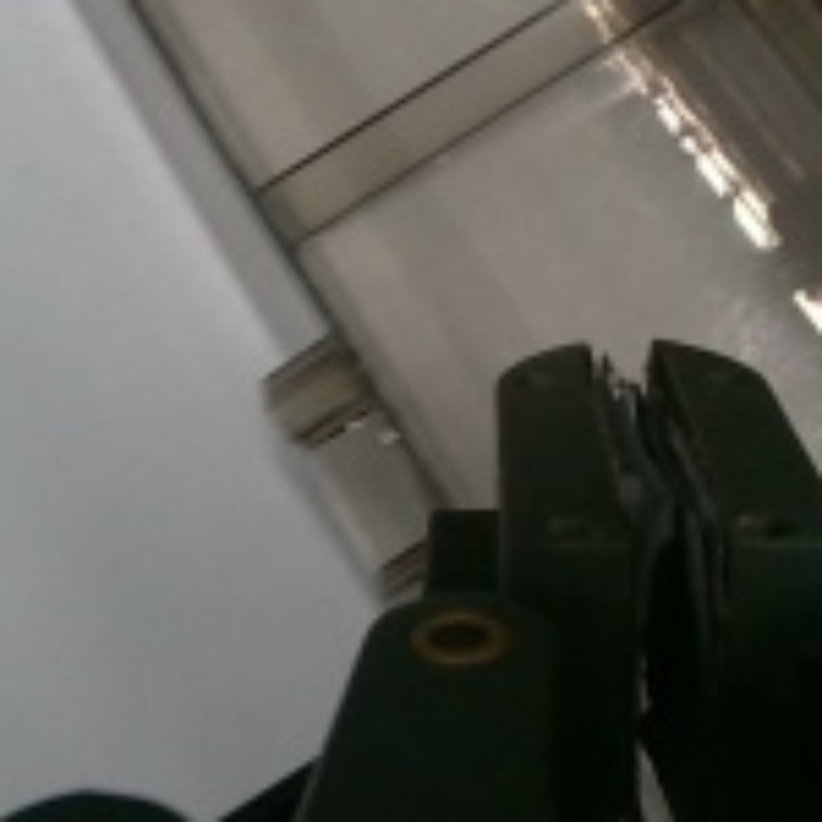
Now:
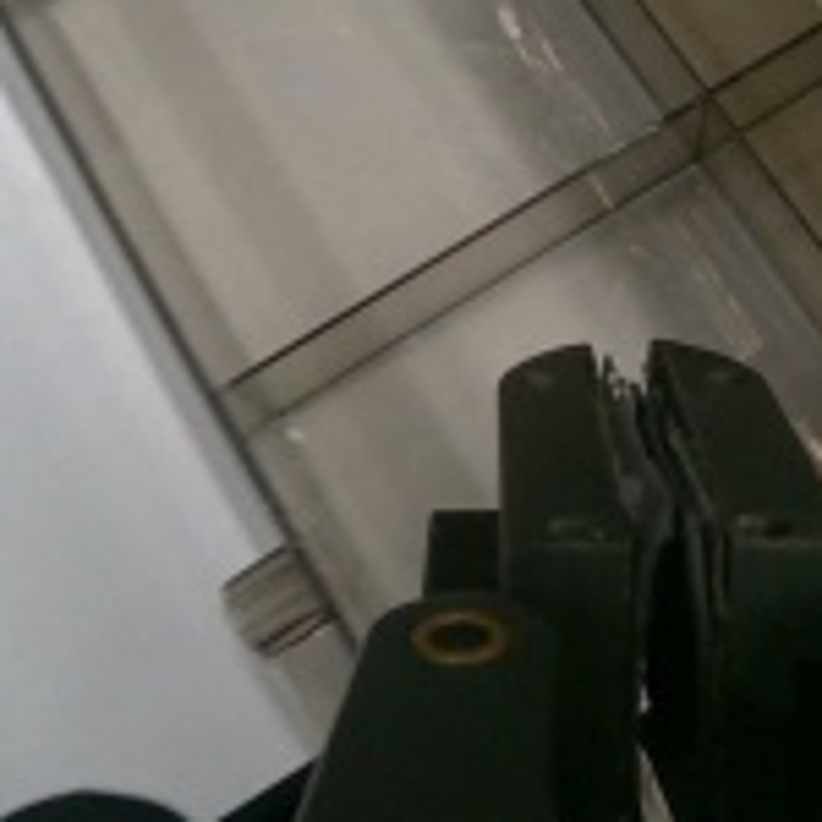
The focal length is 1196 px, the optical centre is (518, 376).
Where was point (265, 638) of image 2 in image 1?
[304, 429]
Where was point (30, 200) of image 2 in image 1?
[59, 36]
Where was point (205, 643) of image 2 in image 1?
[242, 449]
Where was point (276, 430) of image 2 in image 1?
[314, 245]
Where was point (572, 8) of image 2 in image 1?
out of view
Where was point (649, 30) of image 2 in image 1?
out of view
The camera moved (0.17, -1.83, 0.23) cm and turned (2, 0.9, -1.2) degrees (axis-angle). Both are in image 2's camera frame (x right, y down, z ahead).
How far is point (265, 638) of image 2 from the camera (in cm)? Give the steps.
Match in image 1: (304, 429)
Lens distortion: small
With the camera's turn undone = (304, 429) rotated by (-2, -0.9, 1.2) degrees = (283, 466)
Parallax in y = 466 - 638 = -172 px
Pixels from centre = 466 - 376 = 90 px
Depth = (focal length · move down - pixels from centre · move ahead) / parallax = (1196 · (-1.83) - 90 · 0.23) / (-172) = (-2188.68 - 20.7) / (-172) = -2209.38 / (-172) = 12.8 cm
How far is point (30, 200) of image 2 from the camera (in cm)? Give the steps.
Match in image 1: (59, 36)
Lens distortion: small
With the camera's turn undone = (59, 36) rotated by (-2, -0.9, 1.2) degrees = (49, 69)
Parallax in y = 69 - 200 = -131 px
Pixels from centre = 69 - 376 = -307 px
Depth = (focal length · move down - pixels from centre · move ahead) / parallax = (1196 · (-1.83) - (-307) · 0.23) / (-131) = (-2188.68 - (-70.61)) / (-131) = -2118.07 / (-131) = 16.2 cm
